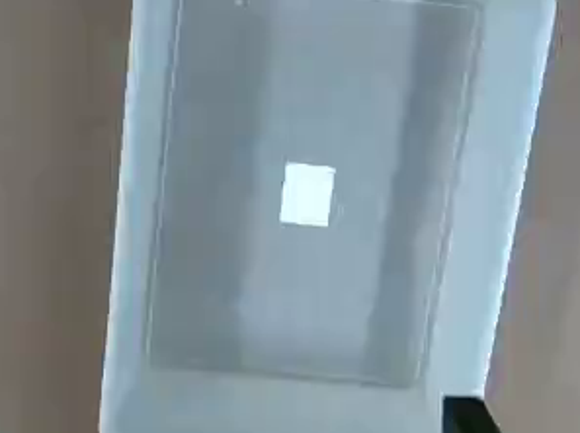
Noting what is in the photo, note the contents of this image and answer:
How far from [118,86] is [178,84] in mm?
43

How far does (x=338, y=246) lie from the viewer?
565 mm

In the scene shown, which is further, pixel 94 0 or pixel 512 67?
pixel 94 0

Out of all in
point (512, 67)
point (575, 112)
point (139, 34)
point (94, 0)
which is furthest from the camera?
point (575, 112)

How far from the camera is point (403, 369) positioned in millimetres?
594

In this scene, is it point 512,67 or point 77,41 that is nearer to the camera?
point 512,67

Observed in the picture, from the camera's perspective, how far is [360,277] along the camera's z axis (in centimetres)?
57.2

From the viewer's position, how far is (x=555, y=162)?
553 mm

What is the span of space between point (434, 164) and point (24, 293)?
318 millimetres

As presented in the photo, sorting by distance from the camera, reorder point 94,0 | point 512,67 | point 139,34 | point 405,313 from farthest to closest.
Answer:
point 405,313
point 94,0
point 512,67
point 139,34

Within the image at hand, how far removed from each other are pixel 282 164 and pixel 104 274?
15.5 centimetres

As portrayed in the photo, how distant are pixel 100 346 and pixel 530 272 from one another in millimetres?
328

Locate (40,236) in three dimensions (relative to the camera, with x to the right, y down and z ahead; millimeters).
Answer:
(-184, 15, 555)

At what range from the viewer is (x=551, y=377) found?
1.971 ft

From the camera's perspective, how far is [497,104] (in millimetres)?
493

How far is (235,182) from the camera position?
1.799ft

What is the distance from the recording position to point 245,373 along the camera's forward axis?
0.589 metres

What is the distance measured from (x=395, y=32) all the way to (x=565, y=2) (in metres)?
0.120

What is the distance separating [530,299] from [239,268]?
0.220 metres

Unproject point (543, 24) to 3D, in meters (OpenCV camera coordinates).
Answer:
(0.145, -0.110, 0.426)

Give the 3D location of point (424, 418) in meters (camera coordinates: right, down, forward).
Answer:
(0.097, 0.145, 0.568)

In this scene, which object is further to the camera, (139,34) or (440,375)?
(440,375)

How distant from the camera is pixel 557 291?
0.581 m
